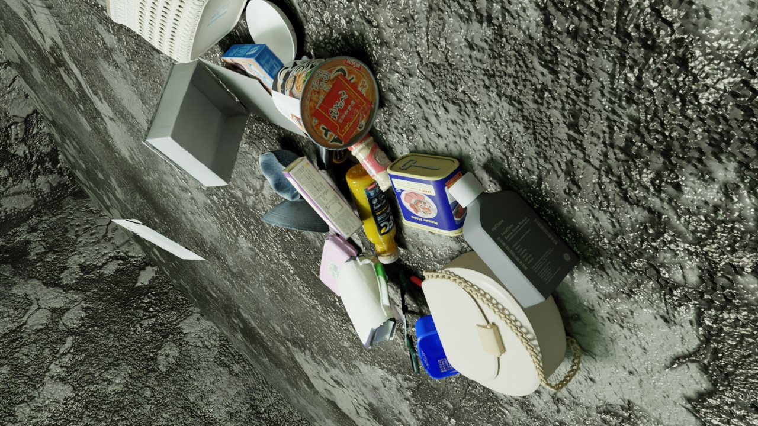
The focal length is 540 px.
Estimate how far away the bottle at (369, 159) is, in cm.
81.8
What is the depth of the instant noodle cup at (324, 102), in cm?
76.2
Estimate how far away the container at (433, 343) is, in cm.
96.1
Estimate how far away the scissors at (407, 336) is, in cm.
100.9
